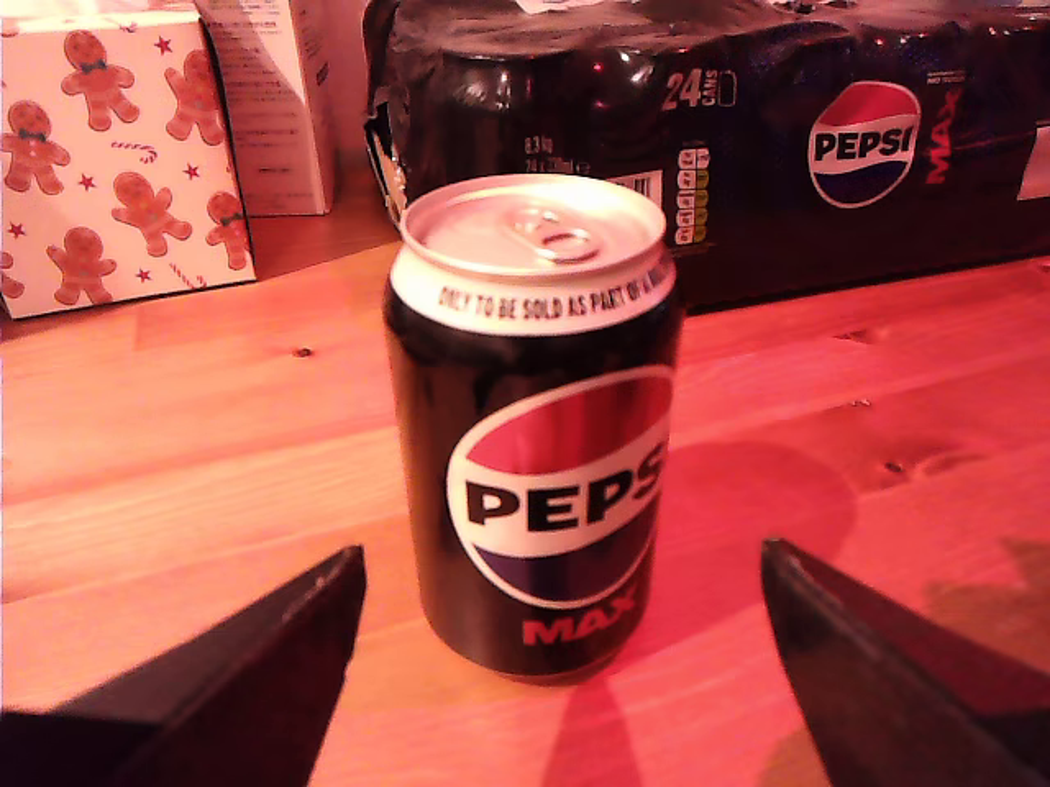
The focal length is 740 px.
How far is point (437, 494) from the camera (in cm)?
16.0
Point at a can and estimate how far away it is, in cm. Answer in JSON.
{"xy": [534, 310], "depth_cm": 13.3}
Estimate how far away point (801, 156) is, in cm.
33.2
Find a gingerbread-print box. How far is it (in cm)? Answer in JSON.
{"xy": [122, 209], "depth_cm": 34.5}
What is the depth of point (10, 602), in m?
0.215
